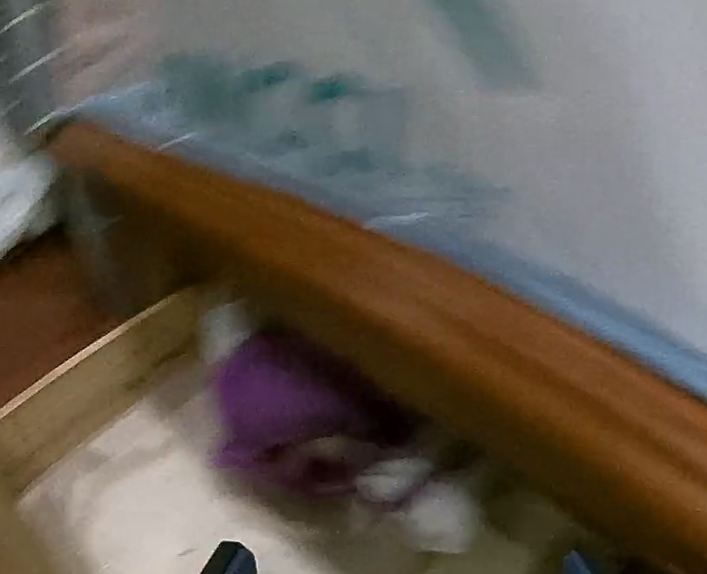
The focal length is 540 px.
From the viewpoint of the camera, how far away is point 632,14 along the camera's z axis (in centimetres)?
10.8

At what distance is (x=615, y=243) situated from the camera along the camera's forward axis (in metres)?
0.139

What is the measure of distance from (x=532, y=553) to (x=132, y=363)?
0.319m

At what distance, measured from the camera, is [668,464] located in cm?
11.6

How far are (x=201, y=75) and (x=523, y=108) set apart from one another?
154 millimetres

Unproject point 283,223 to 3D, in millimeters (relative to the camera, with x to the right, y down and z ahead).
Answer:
(-26, -24, 194)

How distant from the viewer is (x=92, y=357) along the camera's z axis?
352mm

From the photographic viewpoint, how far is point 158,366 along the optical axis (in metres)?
0.405

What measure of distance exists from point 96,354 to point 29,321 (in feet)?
2.266

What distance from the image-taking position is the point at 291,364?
1.077 ft

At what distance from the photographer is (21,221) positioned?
3.281 feet

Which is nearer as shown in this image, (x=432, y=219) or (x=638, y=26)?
(x=638, y=26)

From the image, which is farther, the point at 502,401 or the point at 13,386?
the point at 13,386

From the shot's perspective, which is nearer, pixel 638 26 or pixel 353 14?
pixel 638 26

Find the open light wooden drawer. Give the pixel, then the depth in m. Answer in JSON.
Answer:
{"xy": [69, 412], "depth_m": 0.346}

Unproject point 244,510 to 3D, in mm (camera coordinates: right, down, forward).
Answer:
(-75, 145, 327)

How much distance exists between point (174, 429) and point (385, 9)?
0.329 meters

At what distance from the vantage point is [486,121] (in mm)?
150
